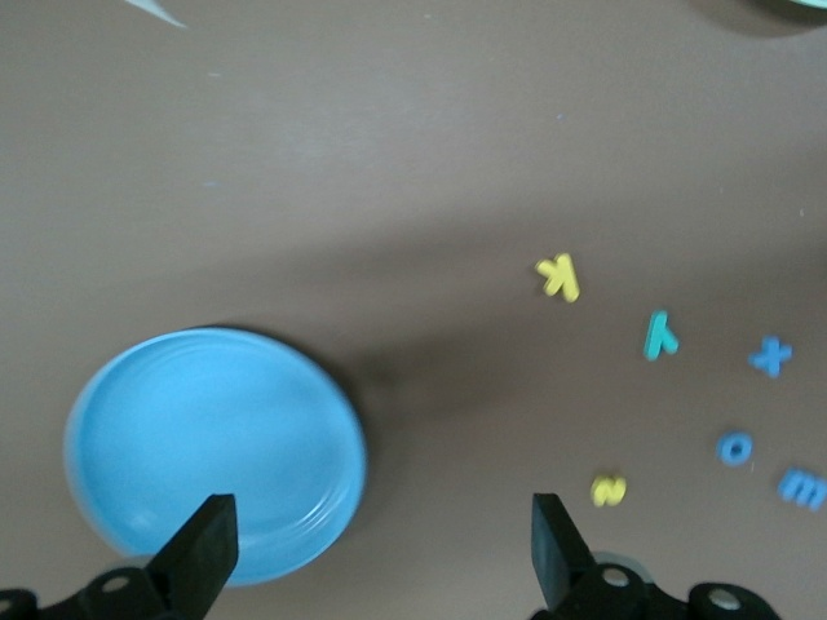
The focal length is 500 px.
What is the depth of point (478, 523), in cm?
39.8
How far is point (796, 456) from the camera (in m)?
0.407
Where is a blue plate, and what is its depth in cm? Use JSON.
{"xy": [197, 413], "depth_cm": 35.1}
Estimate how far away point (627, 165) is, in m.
0.339
